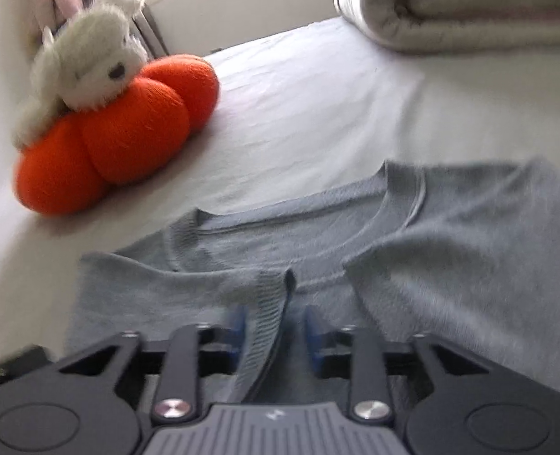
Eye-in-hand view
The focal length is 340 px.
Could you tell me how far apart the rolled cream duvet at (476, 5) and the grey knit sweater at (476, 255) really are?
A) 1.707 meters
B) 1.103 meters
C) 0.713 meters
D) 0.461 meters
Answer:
D
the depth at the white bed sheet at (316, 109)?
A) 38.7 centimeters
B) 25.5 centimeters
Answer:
A
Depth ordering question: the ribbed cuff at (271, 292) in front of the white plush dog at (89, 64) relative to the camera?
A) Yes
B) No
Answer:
A
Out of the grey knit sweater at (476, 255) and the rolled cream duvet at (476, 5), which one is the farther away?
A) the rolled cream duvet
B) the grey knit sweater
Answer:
A
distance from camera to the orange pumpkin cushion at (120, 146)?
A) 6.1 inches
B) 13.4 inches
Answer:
B
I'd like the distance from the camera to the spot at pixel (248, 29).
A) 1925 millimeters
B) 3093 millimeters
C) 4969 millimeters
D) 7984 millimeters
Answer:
A
